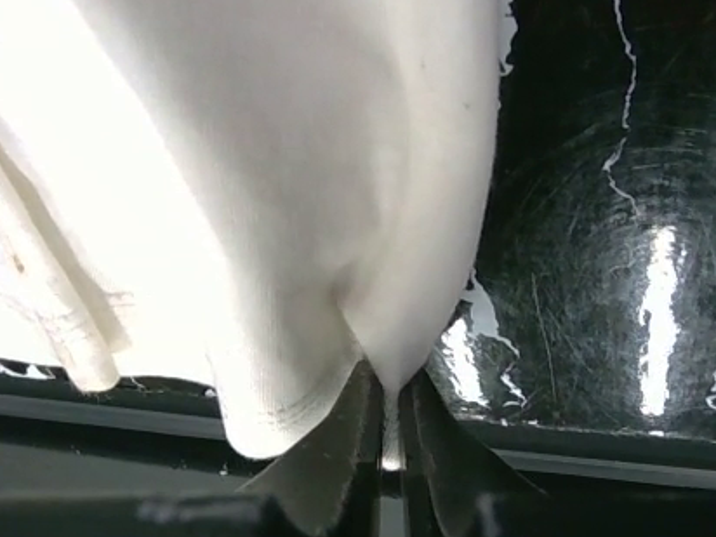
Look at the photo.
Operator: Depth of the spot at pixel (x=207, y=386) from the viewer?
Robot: 19 cm
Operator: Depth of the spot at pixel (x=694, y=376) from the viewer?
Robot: 13 cm
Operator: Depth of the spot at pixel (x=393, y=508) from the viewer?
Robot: 21 cm
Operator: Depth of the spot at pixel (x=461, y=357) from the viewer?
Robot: 15 cm
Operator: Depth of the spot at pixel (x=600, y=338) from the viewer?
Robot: 13 cm
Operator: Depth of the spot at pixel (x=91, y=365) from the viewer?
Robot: 16 cm
